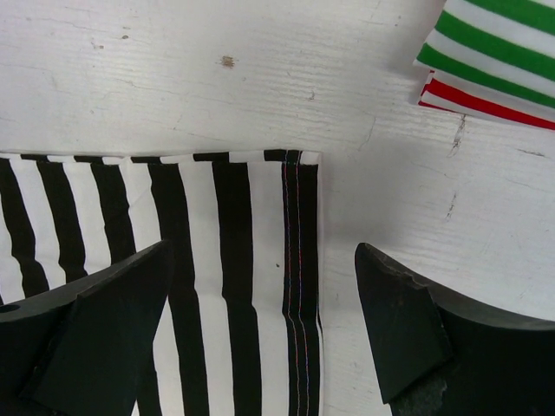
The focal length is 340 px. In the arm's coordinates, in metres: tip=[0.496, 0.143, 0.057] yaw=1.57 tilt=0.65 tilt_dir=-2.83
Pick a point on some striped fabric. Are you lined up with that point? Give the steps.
Striped fabric: at (238, 351)
Where the gripper would land if it went straight down: (281, 225)
Error right in the image ≈ -0.029 m
Error up in the image ≈ -0.089 m
Image right, in the arm's axes = (cos(yaw), sin(yaw)) = (cos(1.57), sin(1.57)) = (0.001, 1.000)
Image up, in the arm's axes = (-sin(yaw), cos(yaw)) = (-1.000, 0.001)
Move = error right × image right + error up × image up = -0.029 × (0.001, 1.000) + (-0.089) × (-1.000, 0.001) = (0.089, -0.029) m
Target = tip + move = (0.496, 0.143) + (0.089, -0.029) = (0.585, 0.114) m
Length of the move = √(0.089² + (-0.029)²) = 0.094 m
Lined up (within 0.02 m)? 0.094 ≥ 0.02, so no
